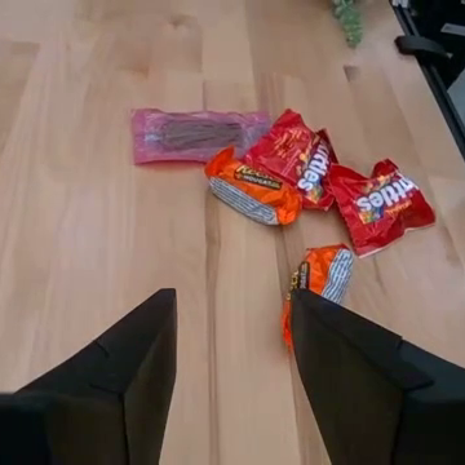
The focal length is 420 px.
measured fingertip distance to the pinkish-mauve packet at pixel (176, 136): 9.1 in
range to the red candy packet at pixel (385, 208) from gripper tips: 8.8 in
